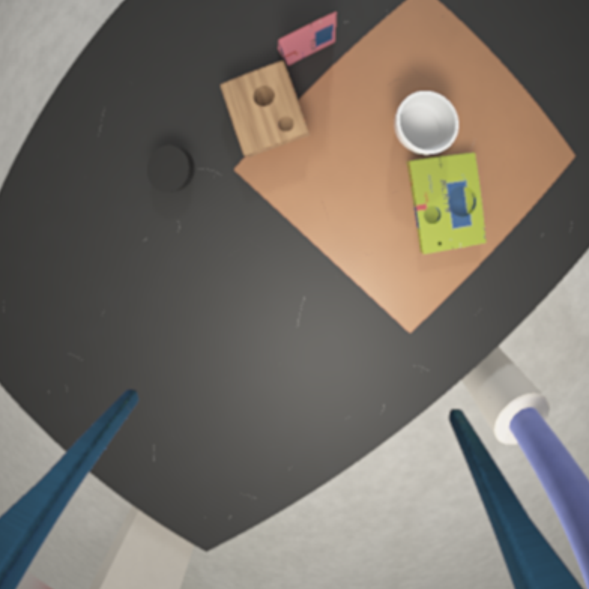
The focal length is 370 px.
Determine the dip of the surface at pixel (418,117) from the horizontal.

0°

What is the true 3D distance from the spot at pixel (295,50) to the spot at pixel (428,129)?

16 cm

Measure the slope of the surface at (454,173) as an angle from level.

0°

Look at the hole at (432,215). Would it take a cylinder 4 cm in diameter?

no

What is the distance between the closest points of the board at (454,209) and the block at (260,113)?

11 cm

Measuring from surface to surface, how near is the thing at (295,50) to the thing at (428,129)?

10 cm

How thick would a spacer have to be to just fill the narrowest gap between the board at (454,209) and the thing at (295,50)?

15 cm

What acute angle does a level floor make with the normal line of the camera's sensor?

72°

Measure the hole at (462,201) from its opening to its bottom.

1 cm

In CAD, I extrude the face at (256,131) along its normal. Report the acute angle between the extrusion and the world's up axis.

0°

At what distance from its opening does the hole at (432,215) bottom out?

1 cm

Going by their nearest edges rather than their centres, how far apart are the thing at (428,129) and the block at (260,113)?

9 cm

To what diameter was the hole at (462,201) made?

3 cm

